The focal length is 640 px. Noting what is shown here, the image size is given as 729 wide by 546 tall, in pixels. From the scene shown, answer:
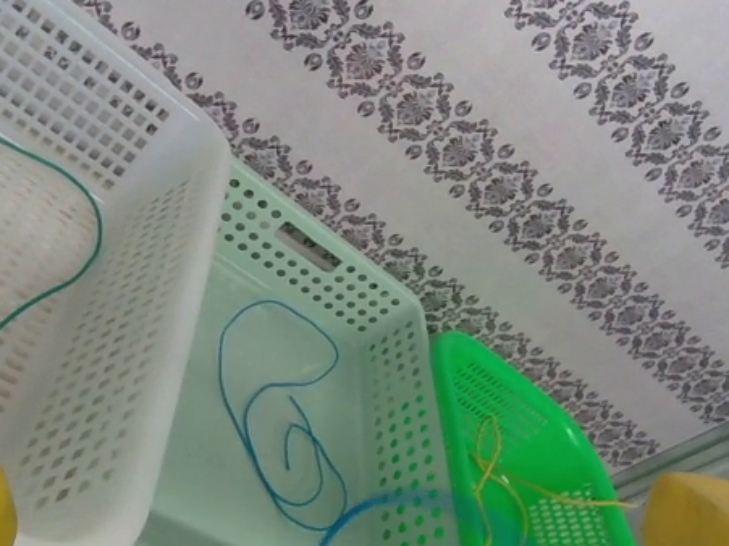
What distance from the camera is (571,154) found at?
1.883 feet

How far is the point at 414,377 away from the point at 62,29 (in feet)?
1.249

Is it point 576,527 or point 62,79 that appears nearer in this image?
point 62,79

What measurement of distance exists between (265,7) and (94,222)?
0.673 ft

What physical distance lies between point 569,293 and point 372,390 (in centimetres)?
24.7

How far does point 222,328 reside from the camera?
501 mm

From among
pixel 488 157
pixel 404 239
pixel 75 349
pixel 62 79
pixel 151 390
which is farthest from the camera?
pixel 404 239

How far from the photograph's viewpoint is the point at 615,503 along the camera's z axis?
634 millimetres

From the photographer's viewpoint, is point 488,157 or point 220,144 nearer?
point 220,144

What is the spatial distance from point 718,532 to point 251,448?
1.310 feet

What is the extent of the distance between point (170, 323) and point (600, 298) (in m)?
0.512

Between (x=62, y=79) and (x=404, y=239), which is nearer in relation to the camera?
(x=62, y=79)

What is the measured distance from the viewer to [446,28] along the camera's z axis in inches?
19.39

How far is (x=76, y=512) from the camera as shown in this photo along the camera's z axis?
0.247 metres

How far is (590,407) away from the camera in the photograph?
816mm

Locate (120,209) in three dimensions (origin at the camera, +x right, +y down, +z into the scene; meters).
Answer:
(-0.184, -0.048, 0.468)

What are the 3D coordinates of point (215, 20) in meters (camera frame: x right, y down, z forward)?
(-0.113, -0.192, 0.474)

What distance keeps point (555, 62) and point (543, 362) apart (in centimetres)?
36.6

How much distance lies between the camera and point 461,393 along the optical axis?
63.8 cm

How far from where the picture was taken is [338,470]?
1.661 feet

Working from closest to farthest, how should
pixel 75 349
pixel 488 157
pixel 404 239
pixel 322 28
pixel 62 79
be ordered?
pixel 75 349 < pixel 62 79 < pixel 322 28 < pixel 488 157 < pixel 404 239

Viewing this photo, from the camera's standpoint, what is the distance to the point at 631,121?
55.8 cm

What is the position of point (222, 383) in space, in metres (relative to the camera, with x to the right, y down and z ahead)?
(-0.105, 0.081, 0.463)
